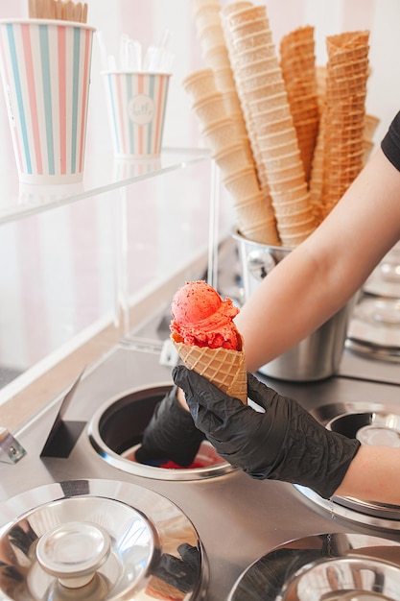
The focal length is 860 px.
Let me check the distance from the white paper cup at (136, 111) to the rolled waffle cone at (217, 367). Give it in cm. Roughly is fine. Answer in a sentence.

I get 37cm.

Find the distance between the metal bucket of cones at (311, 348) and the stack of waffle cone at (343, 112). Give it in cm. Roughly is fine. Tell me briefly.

About 30cm apart.

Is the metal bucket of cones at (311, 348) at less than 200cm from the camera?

Yep.

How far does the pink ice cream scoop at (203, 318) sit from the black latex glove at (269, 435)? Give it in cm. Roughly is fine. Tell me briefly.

13cm

